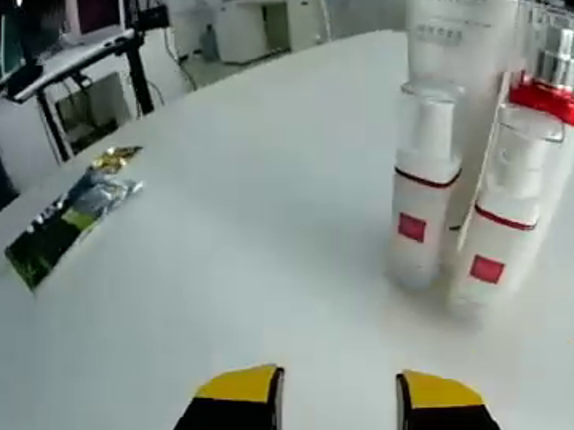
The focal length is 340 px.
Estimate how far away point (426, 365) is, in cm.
16.1
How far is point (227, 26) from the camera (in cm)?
307.7
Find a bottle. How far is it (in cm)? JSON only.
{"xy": [427, 171], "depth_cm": 14.4}
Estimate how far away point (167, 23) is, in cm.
329.4
